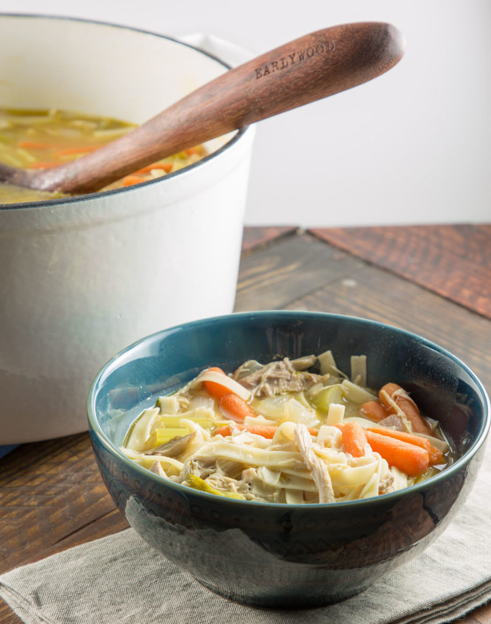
Q: Sanity check: how long is the dark blue bowl interior at (289, 339) really?
A: 0.147 m
